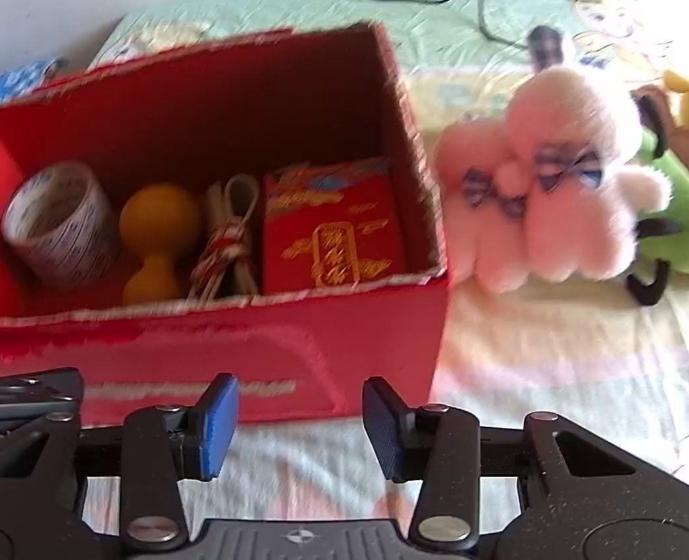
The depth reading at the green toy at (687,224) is 24.3 cm.
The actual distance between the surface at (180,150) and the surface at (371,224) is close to 15.2 cm.
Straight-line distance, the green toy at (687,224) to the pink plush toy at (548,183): 9.5 cm.
